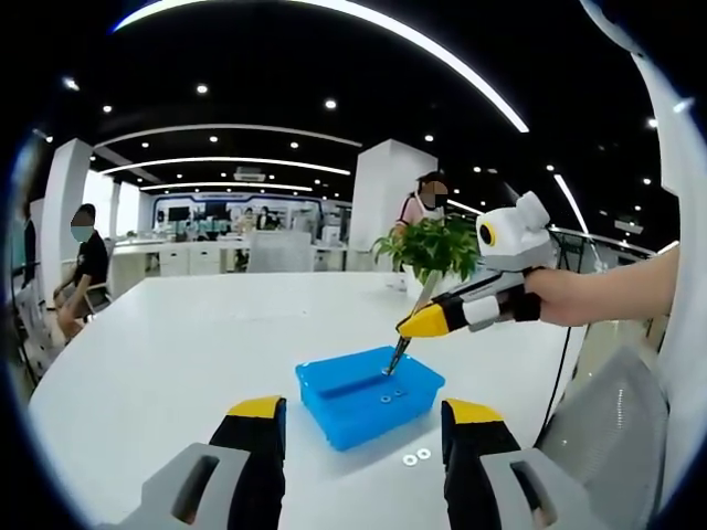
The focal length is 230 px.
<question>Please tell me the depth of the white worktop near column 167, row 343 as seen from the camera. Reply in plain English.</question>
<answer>Looking through the camera, the white worktop near column 167, row 343 is about 33.6 cm away.</answer>
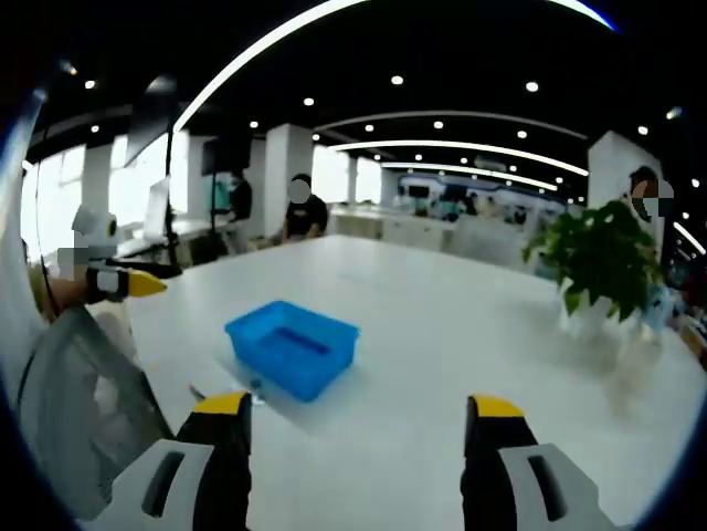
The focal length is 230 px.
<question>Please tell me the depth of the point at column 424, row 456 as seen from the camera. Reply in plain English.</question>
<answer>Looking through the camera, the point at column 424, row 456 is about 18.4 cm away.</answer>
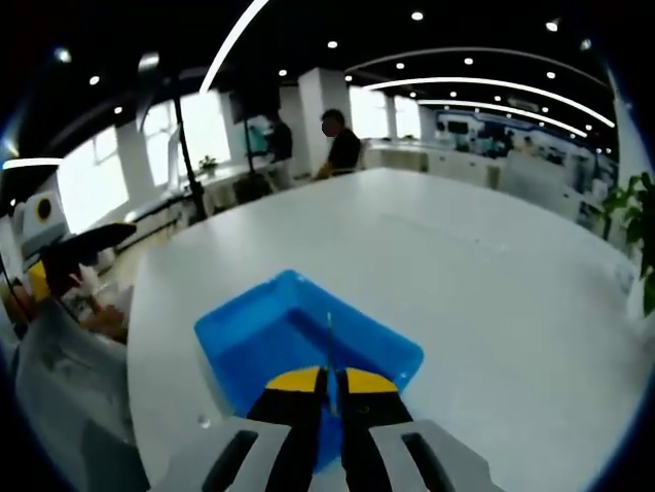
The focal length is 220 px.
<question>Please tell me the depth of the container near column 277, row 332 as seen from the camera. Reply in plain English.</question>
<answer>Looking through the camera, the container near column 277, row 332 is about 22.0 cm away.</answer>
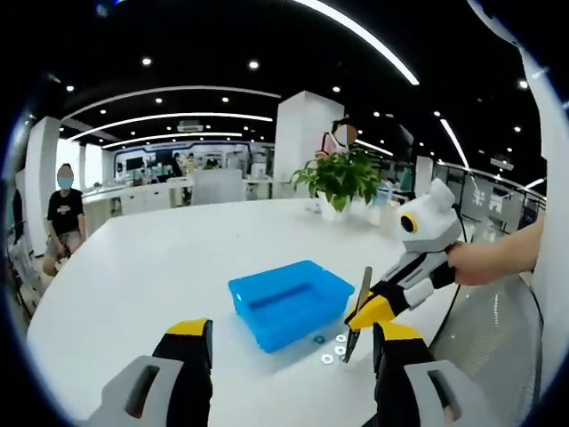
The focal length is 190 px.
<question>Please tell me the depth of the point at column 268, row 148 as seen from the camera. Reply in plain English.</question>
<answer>Looking through the camera, the point at column 268, row 148 is about 474.0 cm away.</answer>
